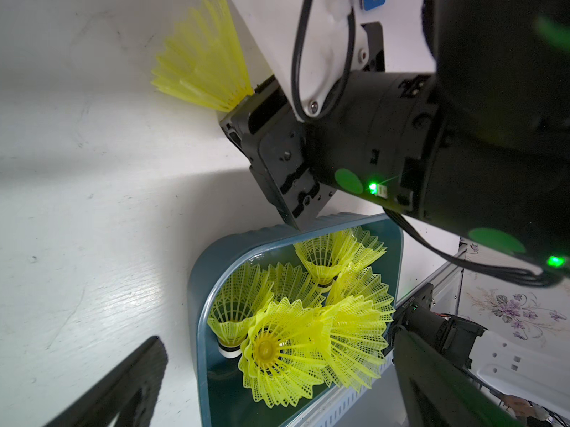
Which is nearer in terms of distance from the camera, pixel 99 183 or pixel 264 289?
pixel 99 183

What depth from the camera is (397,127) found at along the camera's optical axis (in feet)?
0.303

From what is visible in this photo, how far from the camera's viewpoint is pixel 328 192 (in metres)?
0.143

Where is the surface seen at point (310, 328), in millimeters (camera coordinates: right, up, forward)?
(21, -91, 203)

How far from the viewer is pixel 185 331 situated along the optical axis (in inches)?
8.25

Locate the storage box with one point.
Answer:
(197, 280)

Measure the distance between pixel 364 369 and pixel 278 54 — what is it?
0.232m

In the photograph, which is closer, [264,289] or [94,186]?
[94,186]

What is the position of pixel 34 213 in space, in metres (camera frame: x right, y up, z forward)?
(-0.144, 0.000, 0.136)

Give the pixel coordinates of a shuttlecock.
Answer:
(200, 63)

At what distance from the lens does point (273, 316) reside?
0.202m

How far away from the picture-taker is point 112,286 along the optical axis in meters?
0.168

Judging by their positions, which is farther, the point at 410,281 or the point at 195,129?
the point at 410,281

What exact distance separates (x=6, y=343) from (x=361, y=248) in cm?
27.4

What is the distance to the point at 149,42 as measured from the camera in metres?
0.151

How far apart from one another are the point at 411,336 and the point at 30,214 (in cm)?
20.3

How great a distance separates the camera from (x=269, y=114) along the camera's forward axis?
11.9cm

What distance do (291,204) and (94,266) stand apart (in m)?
0.139

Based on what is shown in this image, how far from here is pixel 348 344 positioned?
0.226 m
